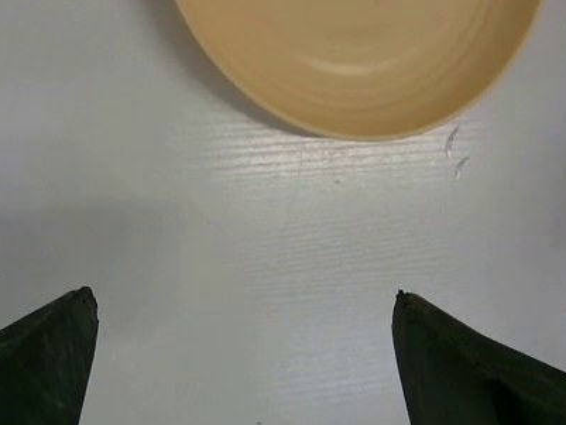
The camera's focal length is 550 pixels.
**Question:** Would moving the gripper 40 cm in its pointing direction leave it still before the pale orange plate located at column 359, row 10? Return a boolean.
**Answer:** false

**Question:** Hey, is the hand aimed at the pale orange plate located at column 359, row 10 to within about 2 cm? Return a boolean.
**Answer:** false

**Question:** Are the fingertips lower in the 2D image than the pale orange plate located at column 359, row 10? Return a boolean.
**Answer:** true

